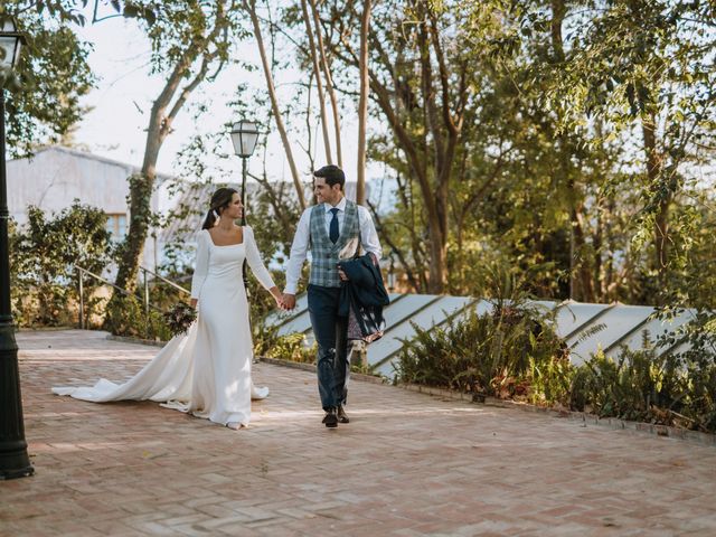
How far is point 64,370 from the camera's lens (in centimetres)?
1166

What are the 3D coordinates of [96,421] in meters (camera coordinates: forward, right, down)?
(8.10, -2.22, 1.30)

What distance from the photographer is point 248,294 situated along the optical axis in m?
14.7

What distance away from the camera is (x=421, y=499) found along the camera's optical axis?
17.9 feet

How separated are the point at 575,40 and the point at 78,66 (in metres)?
11.0

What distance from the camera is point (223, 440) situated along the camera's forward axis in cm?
733

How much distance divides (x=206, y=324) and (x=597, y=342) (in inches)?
173

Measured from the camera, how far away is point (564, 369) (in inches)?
374

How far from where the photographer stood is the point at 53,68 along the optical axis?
54.0 feet

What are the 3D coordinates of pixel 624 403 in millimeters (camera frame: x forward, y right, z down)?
(8281, 2323, 1173)

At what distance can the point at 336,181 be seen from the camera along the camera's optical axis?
7.74 metres

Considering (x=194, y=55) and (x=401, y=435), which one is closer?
(x=401, y=435)

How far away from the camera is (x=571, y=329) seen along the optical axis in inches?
432

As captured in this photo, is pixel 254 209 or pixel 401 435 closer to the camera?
pixel 401 435

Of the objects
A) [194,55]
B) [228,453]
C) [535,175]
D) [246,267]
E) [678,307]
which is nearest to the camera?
[228,453]

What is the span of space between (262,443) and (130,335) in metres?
10.8

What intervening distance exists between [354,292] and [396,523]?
9.73ft

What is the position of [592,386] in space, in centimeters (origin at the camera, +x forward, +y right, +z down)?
(877, 216, 109)

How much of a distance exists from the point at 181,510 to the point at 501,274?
5.87m

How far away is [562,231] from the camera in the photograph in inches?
1087

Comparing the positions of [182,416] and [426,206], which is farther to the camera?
[426,206]

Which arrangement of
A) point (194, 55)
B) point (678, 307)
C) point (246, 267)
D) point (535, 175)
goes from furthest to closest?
1. point (535, 175)
2. point (194, 55)
3. point (246, 267)
4. point (678, 307)

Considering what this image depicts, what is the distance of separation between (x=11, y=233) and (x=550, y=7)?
1258cm
